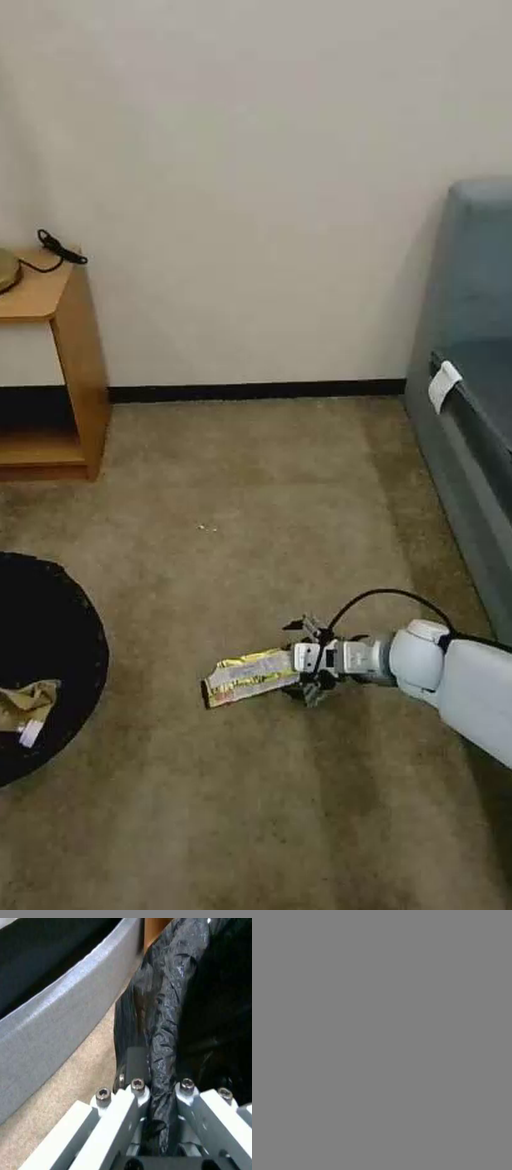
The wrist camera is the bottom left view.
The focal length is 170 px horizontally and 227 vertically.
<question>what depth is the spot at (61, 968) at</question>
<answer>about 48 cm</answer>
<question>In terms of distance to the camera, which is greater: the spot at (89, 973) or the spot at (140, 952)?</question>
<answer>the spot at (140, 952)</answer>
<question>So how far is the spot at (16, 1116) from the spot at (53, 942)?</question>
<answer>about 36 cm</answer>
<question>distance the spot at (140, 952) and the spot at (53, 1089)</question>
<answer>about 62 cm</answer>
